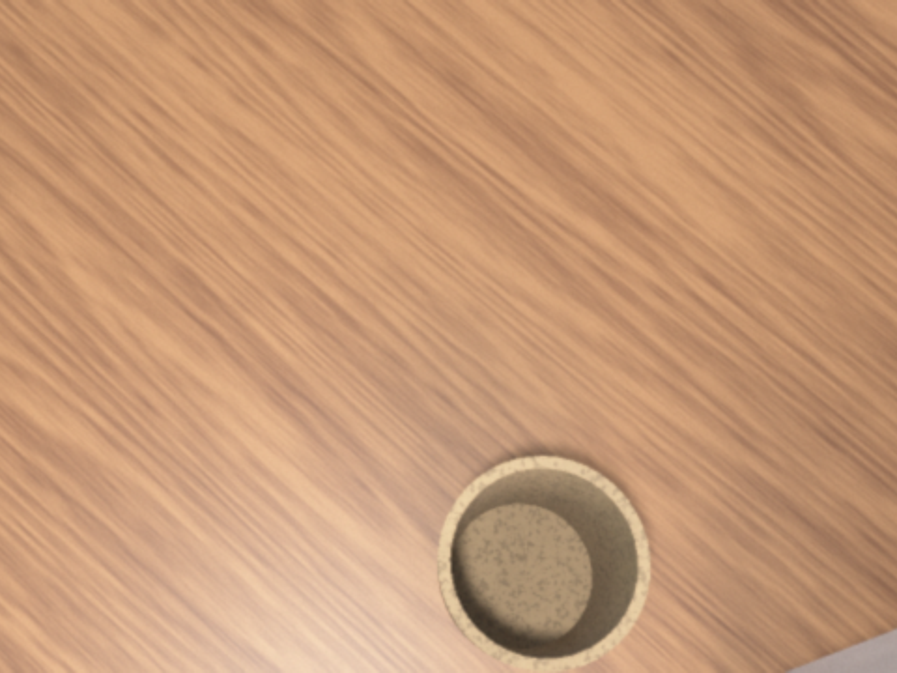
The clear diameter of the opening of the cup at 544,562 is 43 mm.
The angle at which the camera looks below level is 76 deg.
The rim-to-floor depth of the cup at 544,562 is 58 mm.
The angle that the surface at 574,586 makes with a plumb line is 90 deg.
